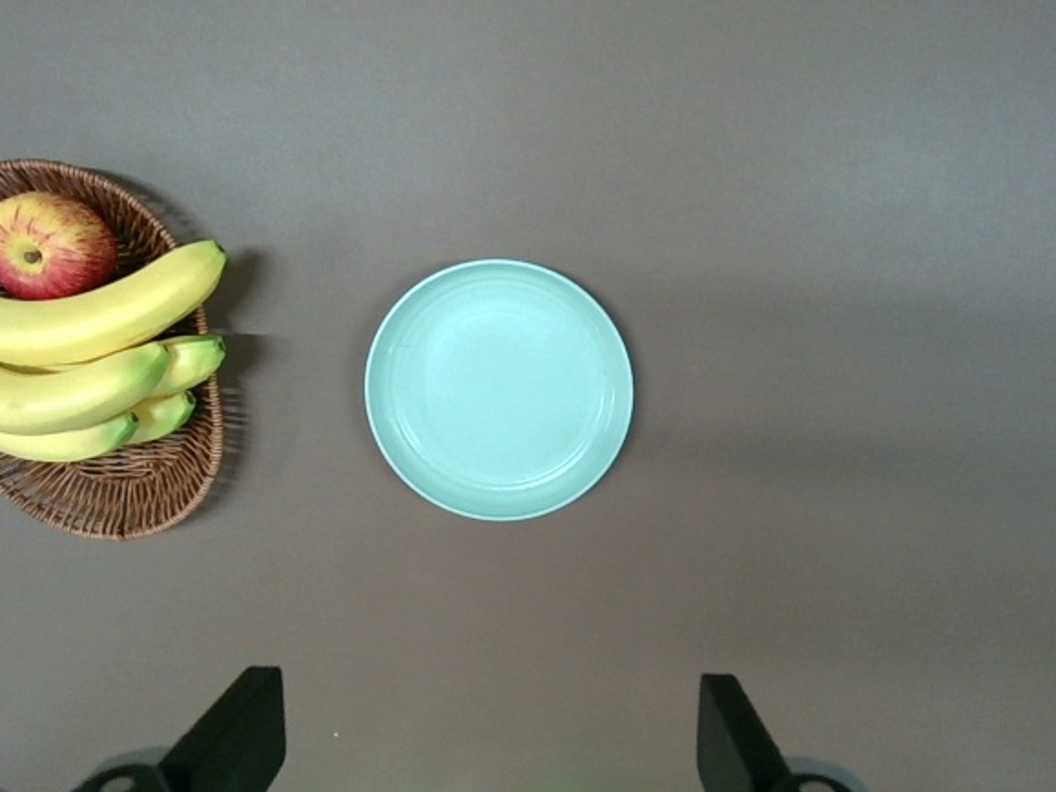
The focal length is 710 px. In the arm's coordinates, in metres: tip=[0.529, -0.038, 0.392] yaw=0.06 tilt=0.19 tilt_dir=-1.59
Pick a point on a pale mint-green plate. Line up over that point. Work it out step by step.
Pale mint-green plate: at (500, 373)
Spot straight below the gripper: (529, 386)
Error right in the image ≈ -0.022 m
Error up in the image ≈ 0.011 m
Image right, in the arm's axes = (cos(yaw), sin(yaw)) = (cos(0.06), sin(0.06)) = (0.998, 0.060)
Image up, in the arm's axes = (-sin(yaw), cos(yaw)) = (-0.060, 0.998)
Move = error right * image right + error up * image up = -0.022 * (0.998, 0.060) + 0.011 * (-0.060, 0.998) = (-0.023, 0.010) m
Target = tip + move = (0.529, -0.038) + (-0.023, 0.010) = (0.506, -0.028) m
Length of the move = sqrt((-0.023)^2 + 0.010^2) = 0.025 m
Lined up before moving (within 0.02 m)? 0.025 >= 0.02, so no
